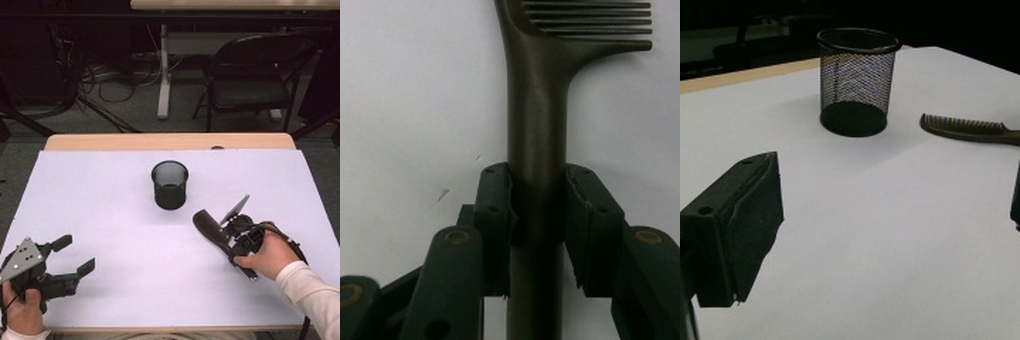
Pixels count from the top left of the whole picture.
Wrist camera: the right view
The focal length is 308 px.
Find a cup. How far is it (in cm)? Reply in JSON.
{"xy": [853, 79], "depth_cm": 31.3}
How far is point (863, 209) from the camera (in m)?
0.26
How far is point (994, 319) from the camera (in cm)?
19.3
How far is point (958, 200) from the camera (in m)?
0.28
